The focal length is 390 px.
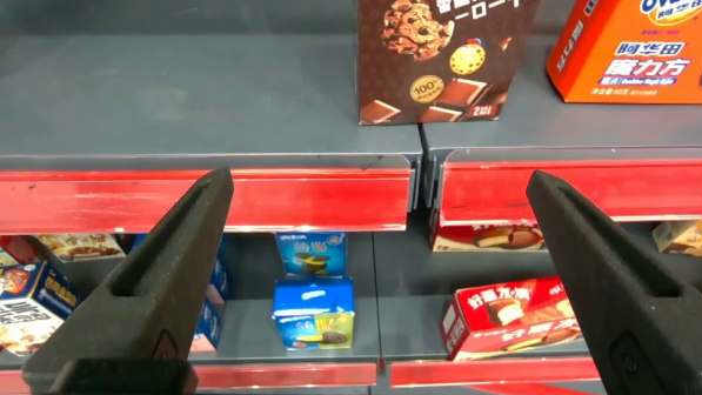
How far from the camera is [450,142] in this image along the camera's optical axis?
0.21 m

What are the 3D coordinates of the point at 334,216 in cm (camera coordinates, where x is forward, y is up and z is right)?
(22.4, -1.1, -1.0)

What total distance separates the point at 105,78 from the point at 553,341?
54.8 centimetres

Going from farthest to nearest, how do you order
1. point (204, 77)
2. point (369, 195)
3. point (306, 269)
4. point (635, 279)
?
point (306, 269) > point (204, 77) > point (369, 195) > point (635, 279)

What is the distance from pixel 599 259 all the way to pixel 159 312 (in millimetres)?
96

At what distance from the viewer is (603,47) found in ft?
0.67

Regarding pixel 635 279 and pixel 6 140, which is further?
pixel 6 140

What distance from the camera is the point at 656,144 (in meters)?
0.21

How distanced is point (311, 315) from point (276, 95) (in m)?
0.27

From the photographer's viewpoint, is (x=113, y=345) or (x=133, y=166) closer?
(x=113, y=345)

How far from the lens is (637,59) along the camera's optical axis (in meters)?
0.21

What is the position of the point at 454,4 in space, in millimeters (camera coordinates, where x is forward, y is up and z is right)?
(173, 89, 47)

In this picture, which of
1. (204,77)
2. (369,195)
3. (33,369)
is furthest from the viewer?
(204,77)

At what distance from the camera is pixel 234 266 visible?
22.34 inches

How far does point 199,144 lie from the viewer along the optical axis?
0.737 feet

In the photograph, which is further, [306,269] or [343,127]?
[306,269]

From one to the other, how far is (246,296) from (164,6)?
1.220ft

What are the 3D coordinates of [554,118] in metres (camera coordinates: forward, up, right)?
(0.224, 0.047, 0.121)

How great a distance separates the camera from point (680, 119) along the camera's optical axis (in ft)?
0.72

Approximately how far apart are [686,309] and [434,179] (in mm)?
147

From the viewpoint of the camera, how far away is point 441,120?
0.731 feet

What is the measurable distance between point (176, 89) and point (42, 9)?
0.624 ft

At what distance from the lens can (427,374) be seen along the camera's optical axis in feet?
1.67
